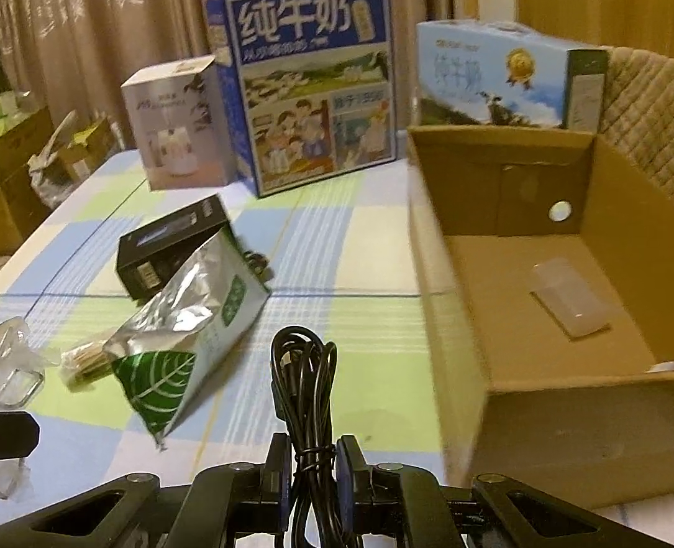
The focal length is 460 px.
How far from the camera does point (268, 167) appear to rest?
0.600 meters

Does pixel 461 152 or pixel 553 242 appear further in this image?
pixel 553 242

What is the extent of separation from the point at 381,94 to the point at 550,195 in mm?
277

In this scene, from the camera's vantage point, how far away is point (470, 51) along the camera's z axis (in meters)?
0.603

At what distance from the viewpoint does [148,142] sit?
0.634 m

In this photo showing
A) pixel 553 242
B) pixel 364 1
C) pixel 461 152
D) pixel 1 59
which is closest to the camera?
pixel 461 152

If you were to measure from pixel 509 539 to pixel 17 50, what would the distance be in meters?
2.264

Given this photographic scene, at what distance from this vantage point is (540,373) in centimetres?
34.5

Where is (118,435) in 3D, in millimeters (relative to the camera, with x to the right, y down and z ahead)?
(-171, 123, 319)

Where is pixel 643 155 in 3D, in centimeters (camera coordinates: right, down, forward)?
(54.0, -22.8, 67.7)

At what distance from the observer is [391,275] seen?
46.3 centimetres

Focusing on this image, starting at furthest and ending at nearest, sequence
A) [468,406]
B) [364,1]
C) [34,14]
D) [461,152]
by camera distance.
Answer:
[34,14] → [364,1] → [461,152] → [468,406]

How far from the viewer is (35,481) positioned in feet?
0.920

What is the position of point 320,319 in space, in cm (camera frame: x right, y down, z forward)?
(-1.4, 4.1, 41.9)

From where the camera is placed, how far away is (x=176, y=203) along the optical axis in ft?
2.104

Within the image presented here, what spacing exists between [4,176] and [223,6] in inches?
39.49

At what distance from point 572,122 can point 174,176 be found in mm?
569

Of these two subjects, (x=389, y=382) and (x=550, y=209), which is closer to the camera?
(x=389, y=382)

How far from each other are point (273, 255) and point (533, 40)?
17.52 inches

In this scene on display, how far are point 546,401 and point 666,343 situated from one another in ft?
0.783

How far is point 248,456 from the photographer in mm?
302

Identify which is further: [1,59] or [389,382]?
[1,59]

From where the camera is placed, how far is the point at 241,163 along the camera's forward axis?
0.630 m
